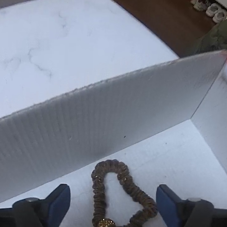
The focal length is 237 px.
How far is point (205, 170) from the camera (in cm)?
23.8
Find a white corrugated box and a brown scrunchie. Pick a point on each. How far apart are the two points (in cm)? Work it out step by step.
White corrugated box: pixel (72, 134), depth: about 16.8 cm
Brown scrunchie: pixel (99, 197), depth: about 20.3 cm
Offset across the image: about 5.8 cm
Depth offset = 20.3 - 16.8 = 3.5 cm
Straight-line distance = sqrt(offset across the image^2 + depth offset^2) = sqrt(5.8^2 + 3.5^2) = 6.8 cm
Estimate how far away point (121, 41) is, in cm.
32.3
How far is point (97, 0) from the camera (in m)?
0.373
